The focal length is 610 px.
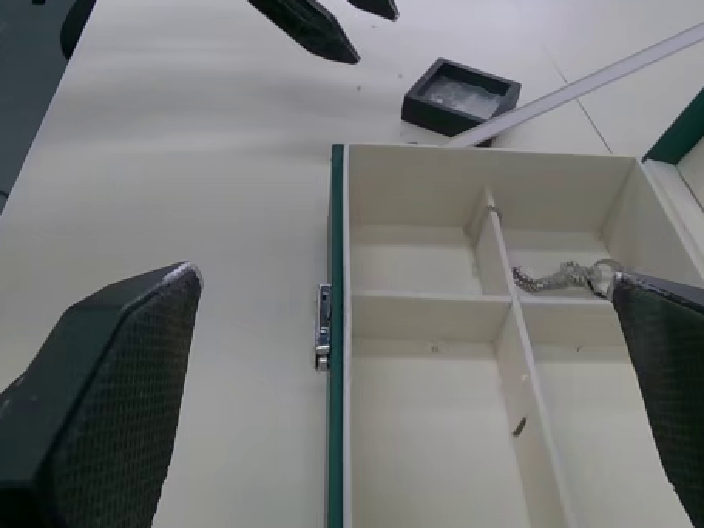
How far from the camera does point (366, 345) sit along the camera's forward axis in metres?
0.297

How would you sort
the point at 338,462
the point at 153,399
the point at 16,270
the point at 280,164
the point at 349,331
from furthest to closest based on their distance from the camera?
the point at 280,164
the point at 16,270
the point at 349,331
the point at 338,462
the point at 153,399

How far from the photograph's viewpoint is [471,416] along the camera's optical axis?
0.275 m

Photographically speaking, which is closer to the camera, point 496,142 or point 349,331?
point 349,331

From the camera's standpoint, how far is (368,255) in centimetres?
33.6

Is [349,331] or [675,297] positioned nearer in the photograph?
[675,297]

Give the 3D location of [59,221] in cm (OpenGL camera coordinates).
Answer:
(-16.7, 2.4, -34.6)

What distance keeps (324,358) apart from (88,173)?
22.5cm

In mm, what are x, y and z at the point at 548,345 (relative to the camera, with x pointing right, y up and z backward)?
(97, -40, -300)

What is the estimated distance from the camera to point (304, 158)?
39.6 cm

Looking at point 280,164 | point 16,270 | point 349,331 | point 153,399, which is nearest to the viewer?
point 153,399

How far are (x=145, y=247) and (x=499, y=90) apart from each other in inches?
11.00

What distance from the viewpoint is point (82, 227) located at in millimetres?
344

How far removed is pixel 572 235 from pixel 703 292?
0.915 ft

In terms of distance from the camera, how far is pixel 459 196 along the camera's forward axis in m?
0.339

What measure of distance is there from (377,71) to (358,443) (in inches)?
12.29

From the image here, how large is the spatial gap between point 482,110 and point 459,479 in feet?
0.900

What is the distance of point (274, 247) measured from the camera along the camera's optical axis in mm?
342

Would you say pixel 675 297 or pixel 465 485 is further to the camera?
pixel 465 485

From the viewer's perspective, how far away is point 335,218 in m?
0.284

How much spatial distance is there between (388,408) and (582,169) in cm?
17.0

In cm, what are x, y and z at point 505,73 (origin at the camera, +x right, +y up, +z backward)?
(12.6, 15.6, -48.9)

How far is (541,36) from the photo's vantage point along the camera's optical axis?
53.8 centimetres
